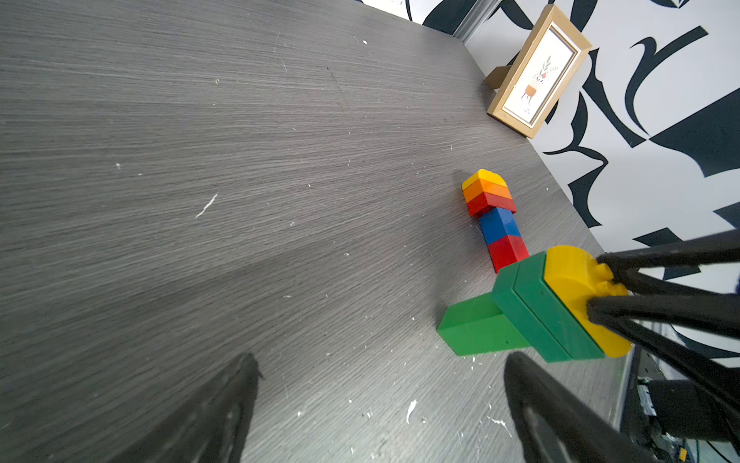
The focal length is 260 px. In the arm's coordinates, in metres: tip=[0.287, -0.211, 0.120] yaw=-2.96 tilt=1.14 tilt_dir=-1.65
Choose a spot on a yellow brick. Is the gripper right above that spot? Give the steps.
Yellow brick: at (579, 278)
Spot straight below the gripper: (299, 387)
Gap right in the picture ~ 0.124 m
Gap up in the picture ~ 0.049 m
Picture right, in the arm's axes = (cos(yaw), sin(yaw)) = (cos(-2.96), sin(-2.96)) = (-0.984, -0.181)
Picture up, in the arm's axes = (-sin(yaw), cos(yaw)) = (0.181, -0.984)
Move = gap right * picture right + gap up * picture up = 0.124 * (-0.984, -0.181) + 0.049 * (0.181, -0.984) = (-0.113, -0.071) m
New position = tip + move = (0.287, -0.211) + (-0.113, -0.071) = (0.174, -0.282) m
Length of the move = sqrt((-0.113)**2 + (-0.071)**2) = 0.133 m
Lined up (within 0.02 m)? 0.133 >= 0.02, so no
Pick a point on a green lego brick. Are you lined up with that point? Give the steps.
Green lego brick: at (533, 290)
Spot straight below the gripper: (299, 387)
Gap right in the picture ~ 0.116 m
Gap up in the picture ~ 0.049 m
Picture right, in the arm's axes = (cos(yaw), sin(yaw)) = (cos(-2.96), sin(-2.96)) = (-0.984, -0.181)
Picture up, in the arm's axes = (-sin(yaw), cos(yaw)) = (0.181, -0.984)
Move = gap right * picture right + gap up * picture up = 0.116 * (-0.984, -0.181) + 0.049 * (0.181, -0.984) = (-0.105, -0.069) m
New position = tip + move = (0.287, -0.211) + (-0.105, -0.069) = (0.182, -0.280) m
Length of the move = sqrt((-0.105)**2 + (-0.069)**2) = 0.126 m
Lined up (within 0.02 m)? 0.126 >= 0.02, so no
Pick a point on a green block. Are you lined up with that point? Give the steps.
Green block: at (476, 330)
Spot straight below the gripper: (299, 387)
Gap right in the picture ~ 0.129 m
Gap up in the picture ~ 0.039 m
Picture right, in the arm's axes = (cos(yaw), sin(yaw)) = (cos(-2.96), sin(-2.96)) = (-0.984, -0.181)
Picture up, in the arm's axes = (-sin(yaw), cos(yaw)) = (0.181, -0.984)
Move = gap right * picture right + gap up * picture up = 0.129 * (-0.984, -0.181) + 0.039 * (0.181, -0.984) = (-0.120, -0.062) m
New position = tip + move = (0.287, -0.211) + (-0.120, -0.062) = (0.167, -0.273) m
Length of the move = sqrt((-0.120)**2 + (-0.062)**2) = 0.135 m
Lined up (within 0.02 m)? 0.135 >= 0.02, so no
